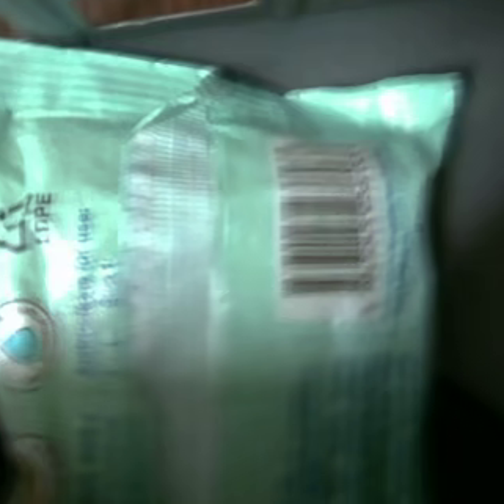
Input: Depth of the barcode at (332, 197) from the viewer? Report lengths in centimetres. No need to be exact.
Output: 7 centimetres.
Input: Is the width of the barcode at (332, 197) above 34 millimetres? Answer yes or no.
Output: No.
